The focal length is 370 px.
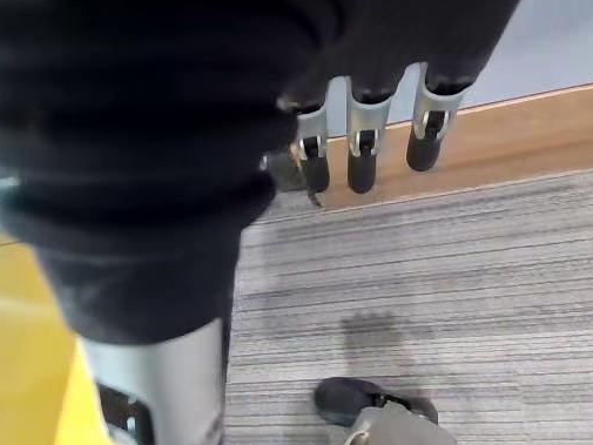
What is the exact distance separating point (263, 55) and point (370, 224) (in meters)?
0.570

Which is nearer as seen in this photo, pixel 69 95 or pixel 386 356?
pixel 69 95

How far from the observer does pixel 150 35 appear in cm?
4.7

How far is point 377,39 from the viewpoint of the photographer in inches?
3.58

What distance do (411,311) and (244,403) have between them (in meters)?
0.295

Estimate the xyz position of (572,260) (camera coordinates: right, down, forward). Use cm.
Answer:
(37.6, 5.1, 49.3)

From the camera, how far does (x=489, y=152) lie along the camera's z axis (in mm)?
522

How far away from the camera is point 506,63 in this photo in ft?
1.357

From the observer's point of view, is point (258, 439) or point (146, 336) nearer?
point (146, 336)

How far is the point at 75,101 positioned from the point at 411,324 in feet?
1.775

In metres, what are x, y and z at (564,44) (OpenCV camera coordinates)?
(0.271, -0.180, 0.387)

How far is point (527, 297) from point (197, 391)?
545 millimetres

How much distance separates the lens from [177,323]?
0.198ft

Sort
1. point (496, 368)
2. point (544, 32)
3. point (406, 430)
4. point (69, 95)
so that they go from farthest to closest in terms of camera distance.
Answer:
point (496, 368) > point (544, 32) > point (406, 430) > point (69, 95)

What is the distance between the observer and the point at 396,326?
53.1 cm

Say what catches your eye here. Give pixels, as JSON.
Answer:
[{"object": "grey carpet", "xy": [512, 289]}, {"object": "wooden skirting", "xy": [560, 123]}]

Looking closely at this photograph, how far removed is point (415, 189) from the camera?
60.5 cm

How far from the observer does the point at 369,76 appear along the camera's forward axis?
11.2 centimetres
